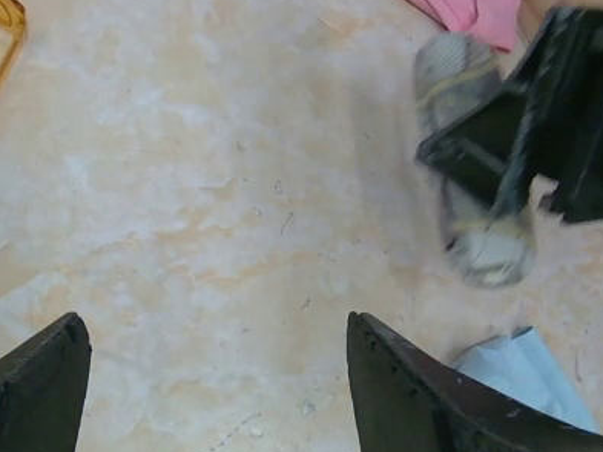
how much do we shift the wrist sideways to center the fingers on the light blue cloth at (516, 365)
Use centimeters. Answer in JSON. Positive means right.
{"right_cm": 21.5}
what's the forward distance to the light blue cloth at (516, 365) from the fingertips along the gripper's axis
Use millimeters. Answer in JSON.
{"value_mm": 135}
